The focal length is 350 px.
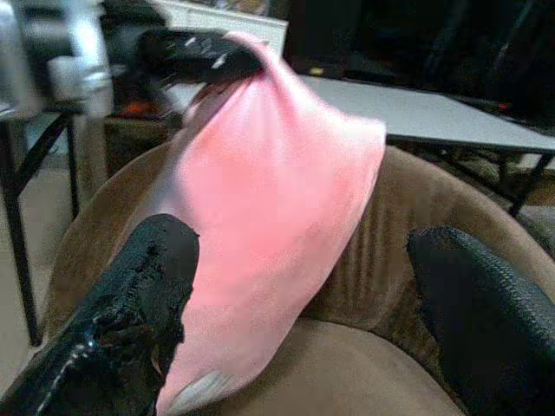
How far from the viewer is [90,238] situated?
539mm

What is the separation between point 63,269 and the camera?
1.647ft

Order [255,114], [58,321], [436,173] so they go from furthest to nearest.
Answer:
[436,173] > [58,321] > [255,114]

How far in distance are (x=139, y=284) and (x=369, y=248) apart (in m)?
0.661

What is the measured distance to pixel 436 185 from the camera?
71.0 centimetres

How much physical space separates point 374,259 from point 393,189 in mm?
145

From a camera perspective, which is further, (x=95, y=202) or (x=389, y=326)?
(x=389, y=326)

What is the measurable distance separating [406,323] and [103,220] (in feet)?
1.968

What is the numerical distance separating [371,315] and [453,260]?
698 millimetres

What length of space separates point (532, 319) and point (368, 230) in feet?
2.105

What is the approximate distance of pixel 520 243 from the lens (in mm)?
628

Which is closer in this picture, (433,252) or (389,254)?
(433,252)

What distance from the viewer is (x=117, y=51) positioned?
0.221 meters

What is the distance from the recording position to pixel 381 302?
2.358 ft

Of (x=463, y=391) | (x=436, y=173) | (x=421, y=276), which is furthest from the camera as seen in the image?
(x=436, y=173)

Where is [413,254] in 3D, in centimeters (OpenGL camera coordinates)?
(4.2, -1.4, -10.6)

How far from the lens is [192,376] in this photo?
0.429 m

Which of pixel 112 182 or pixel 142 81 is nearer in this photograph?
pixel 142 81

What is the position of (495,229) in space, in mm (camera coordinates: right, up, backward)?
(407, -41, -644)

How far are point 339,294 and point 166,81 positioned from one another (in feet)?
1.861

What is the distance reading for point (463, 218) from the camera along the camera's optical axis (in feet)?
2.185

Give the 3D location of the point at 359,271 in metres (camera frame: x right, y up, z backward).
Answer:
(0.167, -0.129, -0.696)

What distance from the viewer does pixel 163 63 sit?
0.237 meters
